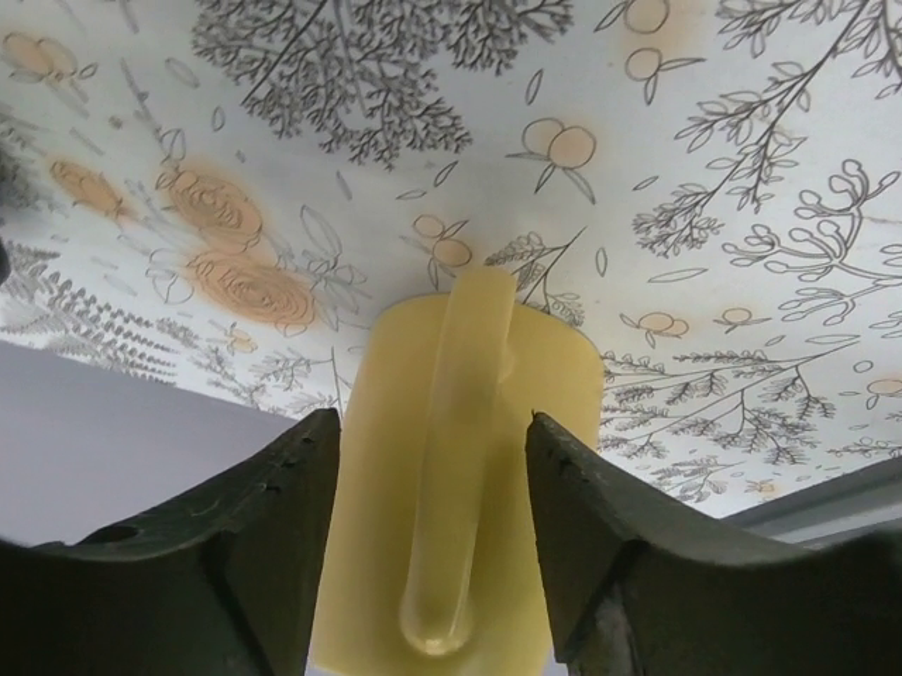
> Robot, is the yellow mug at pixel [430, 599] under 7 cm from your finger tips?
Yes.
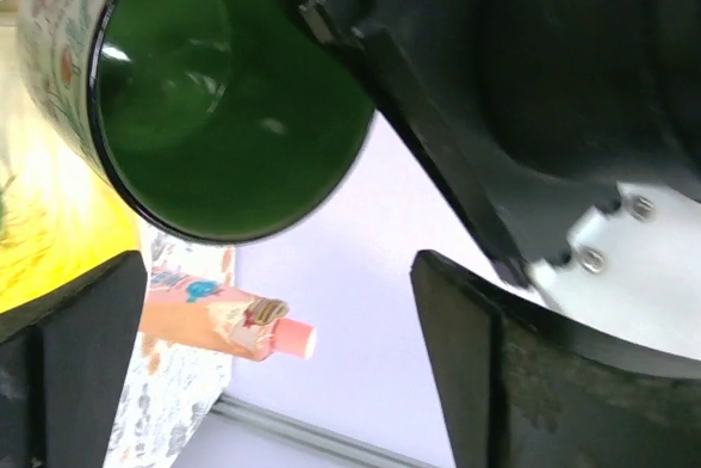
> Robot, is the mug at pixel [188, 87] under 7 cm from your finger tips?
No.
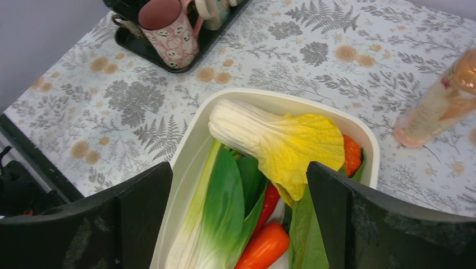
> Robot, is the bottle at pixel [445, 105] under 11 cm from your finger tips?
No.
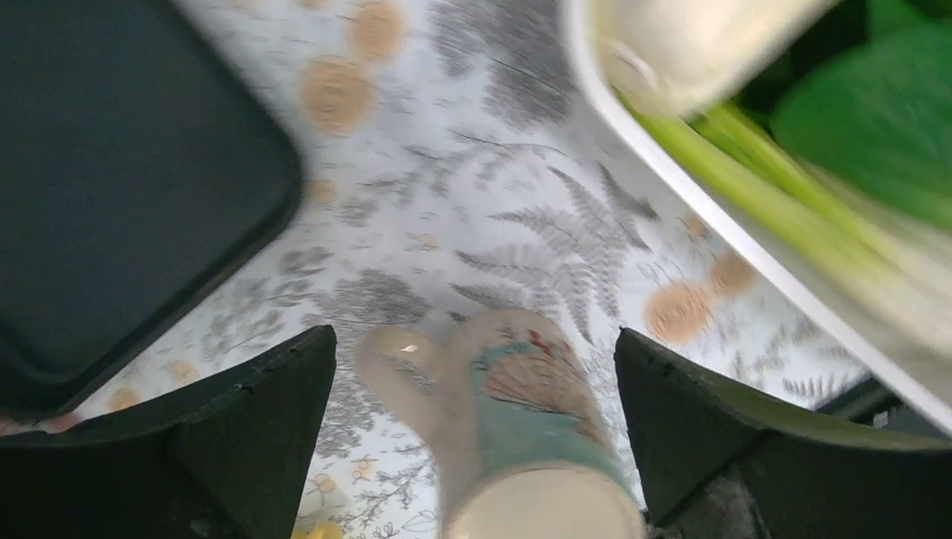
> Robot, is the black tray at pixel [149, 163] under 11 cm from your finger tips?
No.
